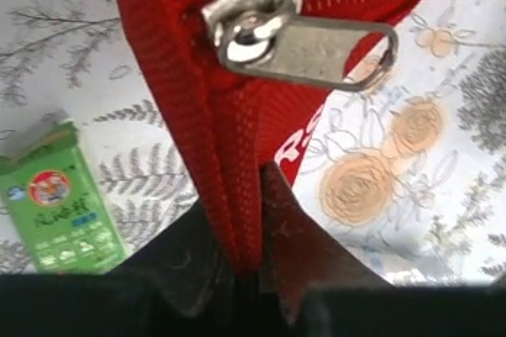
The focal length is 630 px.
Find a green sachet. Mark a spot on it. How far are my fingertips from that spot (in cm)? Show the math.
Where the fingertips would meet: at (248, 170), depth ≈ 14.9 cm
Green sachet: at (47, 187), depth ≈ 24.1 cm
Ahead = object depth - fingertip depth = 24.1 - 14.9 = 9.2 cm
Right of the fingertips ≈ -7.9 cm
Down from the fingertips ≈ 1.8 cm
Total distance = √(ahead² + right² + down²) = √(9.2² + (-7.9)² + 1.8²) = 12.3 cm
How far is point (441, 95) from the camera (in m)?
0.305
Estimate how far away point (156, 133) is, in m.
0.267
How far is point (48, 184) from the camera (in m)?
0.241
